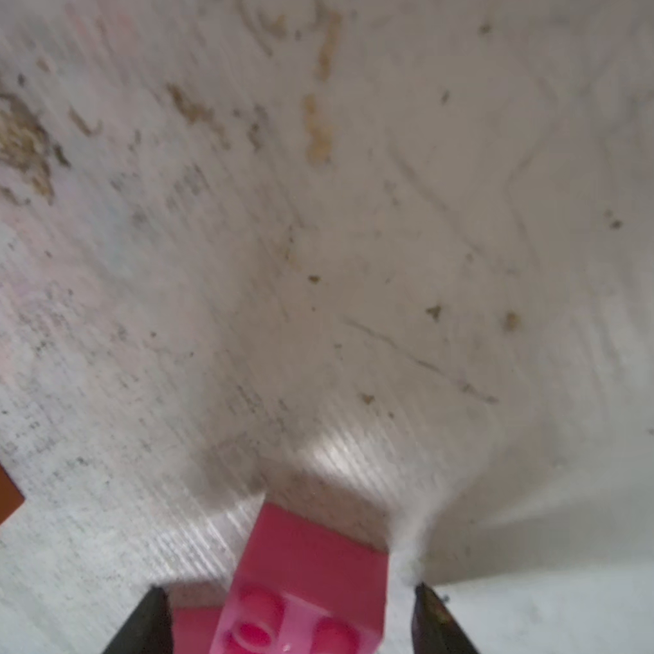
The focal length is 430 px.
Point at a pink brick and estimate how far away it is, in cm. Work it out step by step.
Location: (301, 625)
Endpoints: (231, 588), (375, 650)
Size in the image = sqrt((375 - 231)**2 + (650 - 588)**2) = 157 px
Physical size ~ 3.1 cm
Depth = focal length * physical size / size in the image = 430 * 3.1 / 157 = 8.5 cm
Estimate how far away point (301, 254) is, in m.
0.08
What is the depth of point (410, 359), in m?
0.08
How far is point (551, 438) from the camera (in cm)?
8.2
